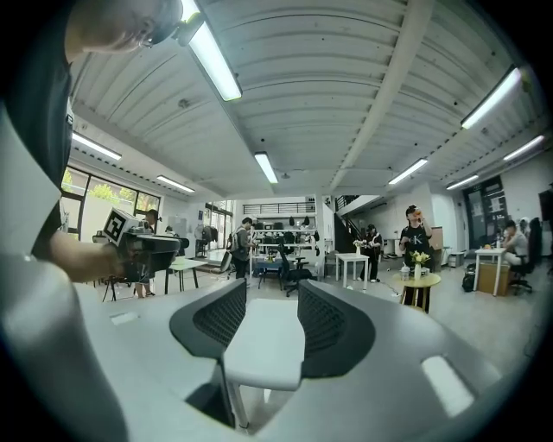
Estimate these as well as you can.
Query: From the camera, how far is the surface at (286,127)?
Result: 1776 mm
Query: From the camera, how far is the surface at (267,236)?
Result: 3914 mm
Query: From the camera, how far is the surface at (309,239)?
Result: 3794 mm
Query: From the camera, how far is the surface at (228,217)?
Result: 5648 mm
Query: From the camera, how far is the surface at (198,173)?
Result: 3099 mm
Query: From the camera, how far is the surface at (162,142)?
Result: 1751 mm
